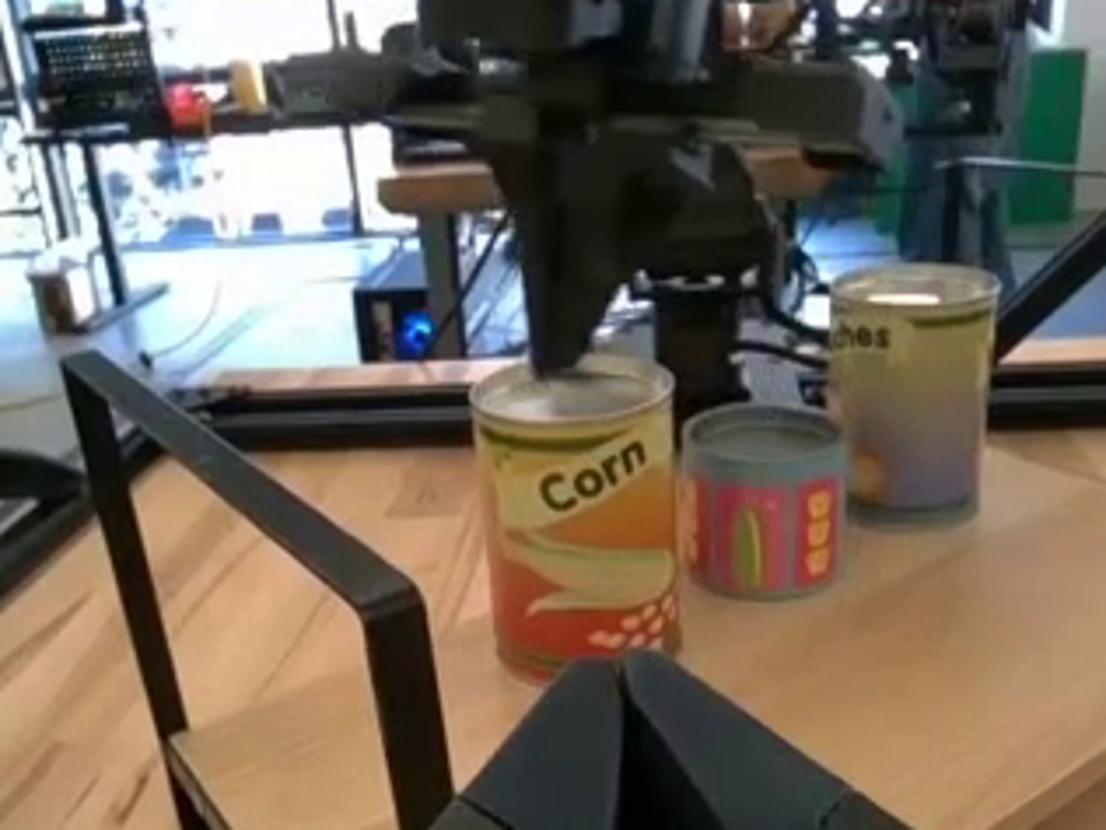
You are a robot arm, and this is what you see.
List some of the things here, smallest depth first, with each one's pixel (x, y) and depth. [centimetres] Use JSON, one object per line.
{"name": "corn can", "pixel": [575, 467], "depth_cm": 36.2}
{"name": "pink patterned can", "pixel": [764, 488], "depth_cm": 41.5}
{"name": "corn can", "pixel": [911, 348], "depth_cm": 44.2}
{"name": "black computer tower", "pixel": [393, 320], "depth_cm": 259.1}

